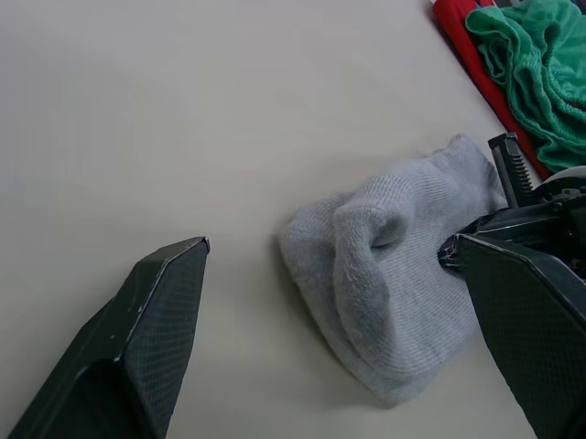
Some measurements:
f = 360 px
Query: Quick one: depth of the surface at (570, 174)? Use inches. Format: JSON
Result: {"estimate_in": 7.1}
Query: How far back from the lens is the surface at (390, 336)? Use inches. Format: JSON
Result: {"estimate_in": 4.3}
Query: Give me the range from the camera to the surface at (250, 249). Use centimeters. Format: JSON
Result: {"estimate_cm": 11.3}
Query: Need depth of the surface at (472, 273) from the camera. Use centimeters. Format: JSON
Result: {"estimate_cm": 9.4}
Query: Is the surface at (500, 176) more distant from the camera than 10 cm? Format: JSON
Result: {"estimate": true}
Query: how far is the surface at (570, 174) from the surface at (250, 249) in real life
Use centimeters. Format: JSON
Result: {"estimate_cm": 17.1}
